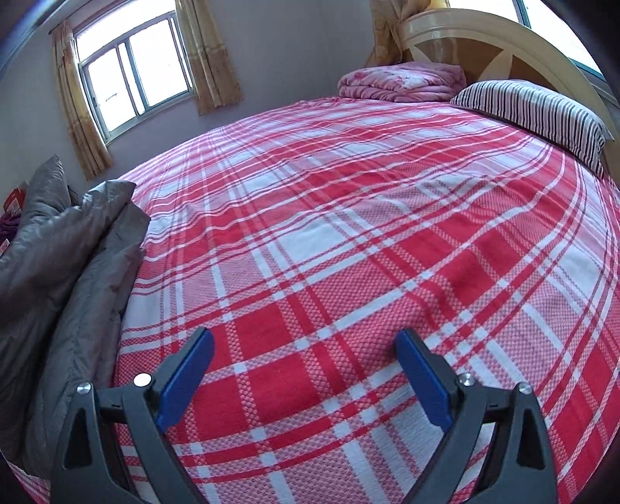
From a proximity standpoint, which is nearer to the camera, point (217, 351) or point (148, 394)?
point (148, 394)

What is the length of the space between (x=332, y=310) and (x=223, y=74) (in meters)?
2.046

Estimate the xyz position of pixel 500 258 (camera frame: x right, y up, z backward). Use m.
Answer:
(0.140, 0.006, -0.125)

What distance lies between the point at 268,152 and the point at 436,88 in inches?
31.36

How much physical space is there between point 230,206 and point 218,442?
0.236 meters

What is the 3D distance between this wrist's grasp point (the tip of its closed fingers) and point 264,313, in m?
0.027

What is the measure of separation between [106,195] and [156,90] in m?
2.080

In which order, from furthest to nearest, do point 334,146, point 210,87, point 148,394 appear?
point 210,87 → point 334,146 → point 148,394

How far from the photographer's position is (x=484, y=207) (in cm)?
16.3

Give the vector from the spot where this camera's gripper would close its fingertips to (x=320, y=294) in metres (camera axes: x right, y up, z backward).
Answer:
(0.010, 0.019, -0.012)

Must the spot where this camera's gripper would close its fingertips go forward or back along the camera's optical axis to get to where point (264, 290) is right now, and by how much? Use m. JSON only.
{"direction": "forward", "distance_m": 0.025}

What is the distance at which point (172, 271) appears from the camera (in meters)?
0.195

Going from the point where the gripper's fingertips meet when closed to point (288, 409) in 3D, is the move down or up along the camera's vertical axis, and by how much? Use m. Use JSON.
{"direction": "down", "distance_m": 0.031}

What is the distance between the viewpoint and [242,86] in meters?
1.509

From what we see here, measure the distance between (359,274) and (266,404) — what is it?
93mm

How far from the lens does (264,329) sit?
0.132 m

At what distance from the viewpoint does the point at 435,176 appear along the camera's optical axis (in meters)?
0.216

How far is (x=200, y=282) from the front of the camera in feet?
0.575

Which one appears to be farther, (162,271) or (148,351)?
(162,271)

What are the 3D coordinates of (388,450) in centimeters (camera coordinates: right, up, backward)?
(3.7, -8.0, -7.5)

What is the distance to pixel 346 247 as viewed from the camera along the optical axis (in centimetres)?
16.5

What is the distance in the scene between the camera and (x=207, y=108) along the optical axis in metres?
1.508

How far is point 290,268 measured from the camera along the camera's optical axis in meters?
0.164

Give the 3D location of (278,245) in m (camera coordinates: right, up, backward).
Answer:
(-0.018, 0.016, -0.186)

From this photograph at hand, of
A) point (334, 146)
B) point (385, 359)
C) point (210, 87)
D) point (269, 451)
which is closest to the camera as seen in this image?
point (269, 451)

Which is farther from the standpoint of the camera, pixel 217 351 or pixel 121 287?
pixel 121 287

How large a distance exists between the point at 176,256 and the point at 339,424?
20.2cm
